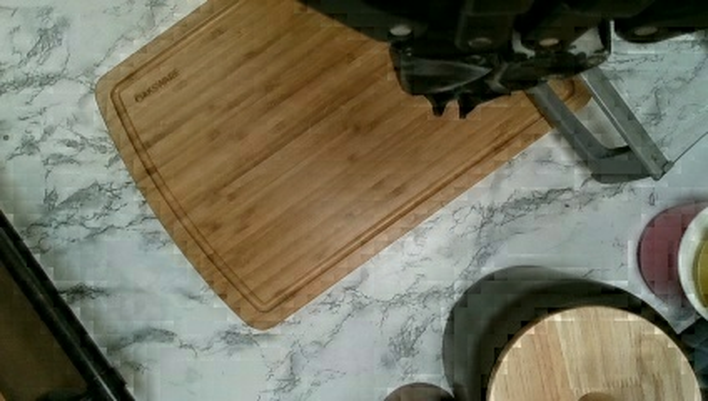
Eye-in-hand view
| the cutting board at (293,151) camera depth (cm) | 49.6 |
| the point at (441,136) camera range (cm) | 49.2 |
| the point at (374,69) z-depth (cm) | 49.7 |
